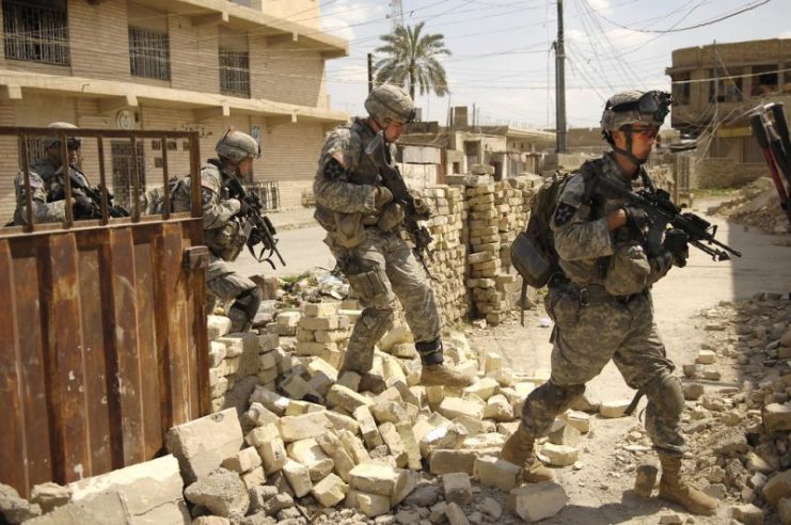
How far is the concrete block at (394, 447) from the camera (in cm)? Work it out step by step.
Endpoints: (384, 423), (405, 467)
True size ≈ 27.5 cm
Apparent size = √((405 - 384)² + (467 - 423)²) = 49 px
Focal length ≈ 700 px
Distance from the camera = focal length × true size / apparent size = 700 × 27.5 / 49 = 392.9 cm
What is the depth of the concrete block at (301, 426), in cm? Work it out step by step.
Endpoints: (279, 429), (329, 422)
True size ≈ 26.9 cm
Apparent size = √((329 - 279)² + (429 - 422)²) = 50 px
Distance from the camera = focal length × true size / apparent size = 700 × 26.9 / 50 = 376.6 cm
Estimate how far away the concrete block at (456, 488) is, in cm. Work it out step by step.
Endpoints: (456, 472), (457, 503)
True size ≈ 15.4 cm
Apparent size = √((457 - 456)² + (503 - 472)²) = 31 px
Distance from the camera = focal length × true size / apparent size = 700 × 15.4 / 31 = 347.7 cm
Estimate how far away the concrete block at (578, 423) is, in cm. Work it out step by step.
Endpoints: (566, 412), (591, 429)
True size ≈ 19.5 cm
Apparent size = √((591 - 566)² + (429 - 412)²) = 30 px
Distance from the camera = focal length × true size / apparent size = 700 × 19.5 / 30 = 455.0 cm
